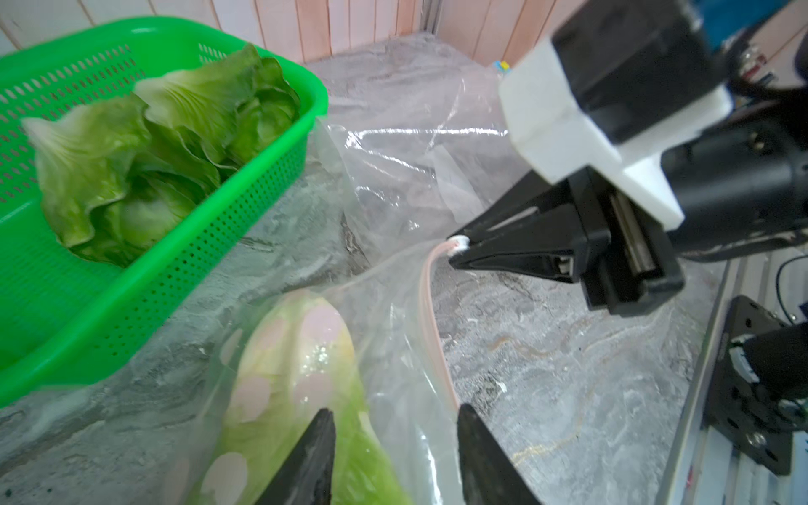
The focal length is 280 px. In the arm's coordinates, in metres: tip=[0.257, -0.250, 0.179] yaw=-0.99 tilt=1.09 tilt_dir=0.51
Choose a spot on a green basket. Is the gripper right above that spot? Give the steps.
Green basket: at (119, 311)
Spot straight below the gripper: (370, 450)
Error right in the picture: about -0.160 m
Error up in the picture: about 0.061 m
Picture right, in the arm's axes = (cos(yaw), sin(yaw)) = (cos(-0.99), sin(-0.99)) = (0.549, -0.836)
Picture up, in the arm's axes = (-sin(yaw), cos(yaw)) = (0.836, 0.549)
Move = error right * picture right + error up * picture up = -0.160 * (0.549, -0.836) + 0.061 * (0.836, 0.549) = (-0.037, 0.167) m
Goal = tip + move = (0.257, -0.250) + (-0.037, 0.167) = (0.220, -0.083) m
Length of the move = sqrt((-0.037)^2 + 0.167^2) = 0.171 m
Lined up (within 0.02 m)? 0.171 >= 0.02, so no
